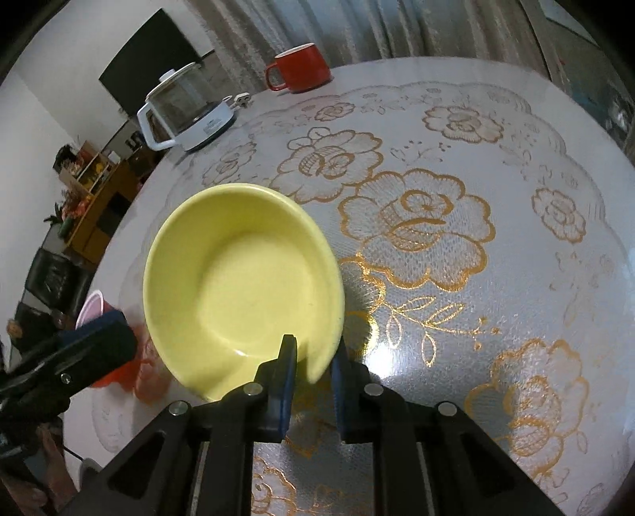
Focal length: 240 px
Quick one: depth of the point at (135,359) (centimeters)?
19.5
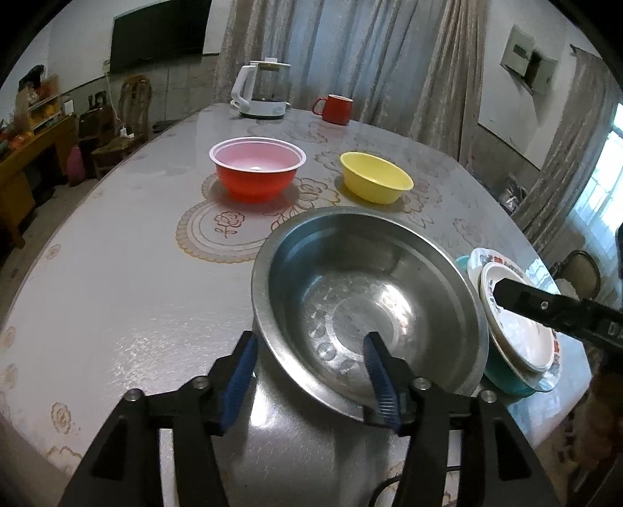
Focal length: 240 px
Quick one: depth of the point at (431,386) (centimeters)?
7.1
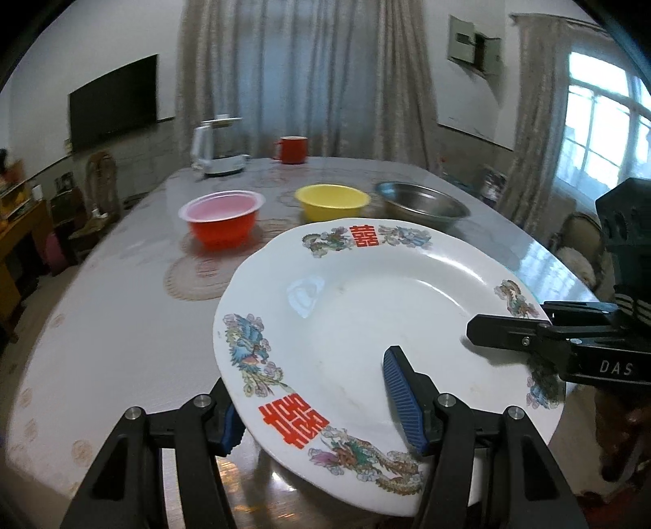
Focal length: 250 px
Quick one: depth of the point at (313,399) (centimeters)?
9.5
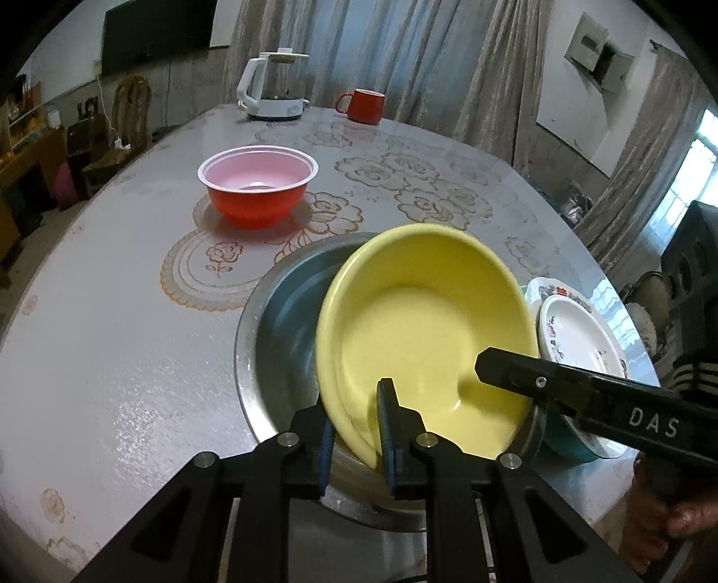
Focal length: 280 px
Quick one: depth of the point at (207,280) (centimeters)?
19.3
